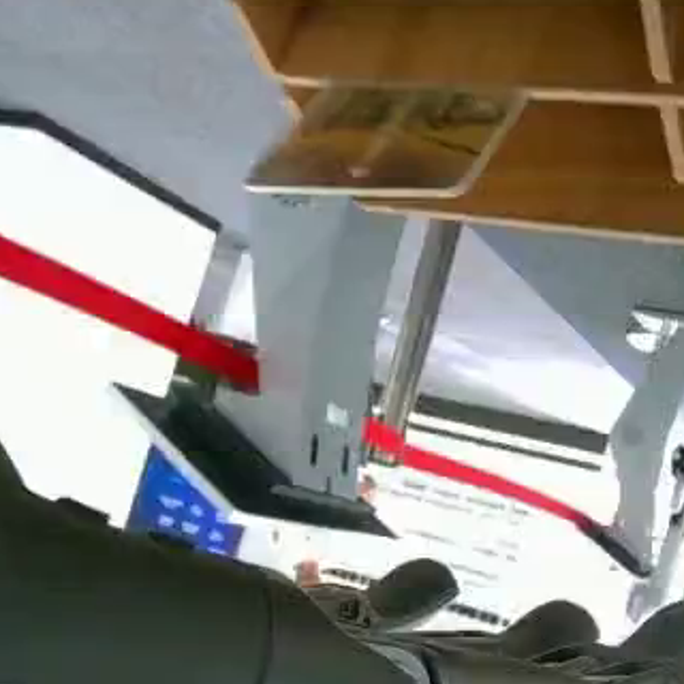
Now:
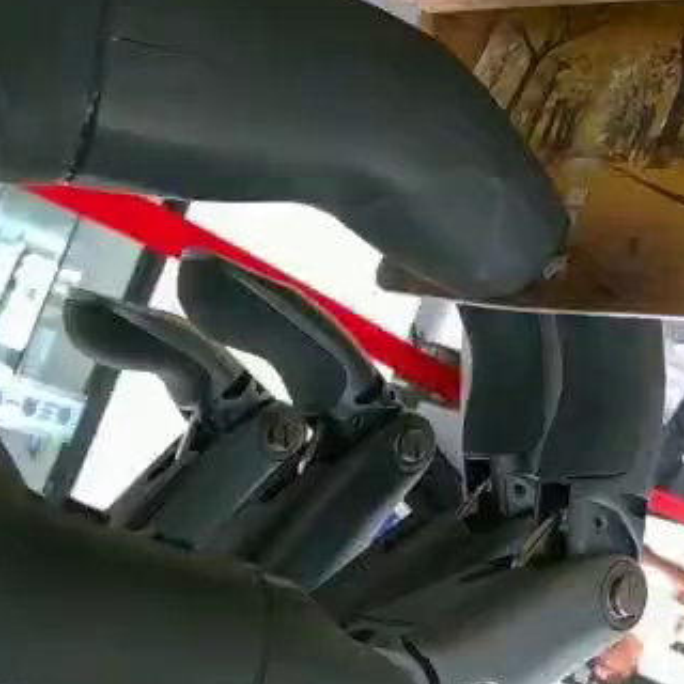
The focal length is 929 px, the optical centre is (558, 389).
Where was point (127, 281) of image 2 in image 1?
out of view
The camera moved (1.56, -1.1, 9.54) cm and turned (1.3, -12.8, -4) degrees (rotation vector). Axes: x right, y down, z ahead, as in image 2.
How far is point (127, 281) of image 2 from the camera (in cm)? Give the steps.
Match in image 1: out of view, so can't triangulate
Depth ≈ 358.0 cm
